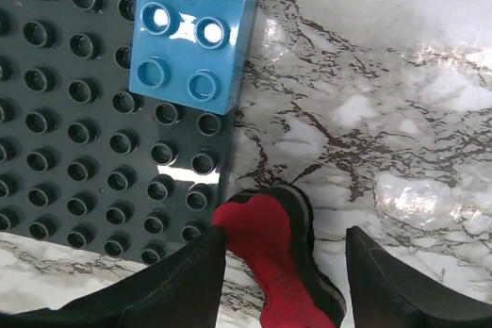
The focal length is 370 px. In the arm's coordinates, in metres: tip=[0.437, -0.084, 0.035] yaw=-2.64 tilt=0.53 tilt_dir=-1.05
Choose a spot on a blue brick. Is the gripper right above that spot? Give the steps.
Blue brick: at (197, 0)
Where the gripper would land: (285, 232)
Offset right in the picture ≈ -0.024 m
Offset up in the picture ≈ 0.083 m
Picture right, in the arm's axes = (cos(yaw), sin(yaw)) = (cos(-2.64), sin(-2.64)) = (-0.877, -0.481)
Picture up, in the arm's axes = (-sin(yaw), cos(yaw)) = (0.481, -0.877)
Move = offset right · picture right + offset up · picture up = -0.024 · (-0.877, -0.481) + 0.083 · (0.481, -0.877) = (0.061, -0.061) m
Goal = tip + move = (0.437, -0.084) + (0.061, -0.061) = (0.498, -0.145) m
Length of the move = √(0.061² + (-0.061)²) = 0.086 m
Lined up (within 0.02 m)? 0.086 ≥ 0.02, so no
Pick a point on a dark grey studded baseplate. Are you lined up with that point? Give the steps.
Dark grey studded baseplate: at (113, 172)
Where the gripper would land: (285, 232)
Offset right in the picture ≈ -0.069 m
Offset up in the picture ≈ 0.024 m
Picture right, in the arm's axes = (cos(yaw), sin(yaw)) = (cos(-2.64), sin(-2.64)) = (-0.877, -0.481)
Picture up, in the arm's axes = (-sin(yaw), cos(yaw)) = (0.481, -0.877)
Move = offset right · picture right + offset up · picture up = -0.069 · (-0.877, -0.481) + 0.024 · (0.481, -0.877) = (0.072, 0.012) m
Goal = tip + move = (0.437, -0.084) + (0.072, 0.012) = (0.509, -0.072) m
Length of the move = √(0.072² + 0.012²) = 0.073 m
Lined up (within 0.02 m)? 0.073 ≥ 0.02, so no
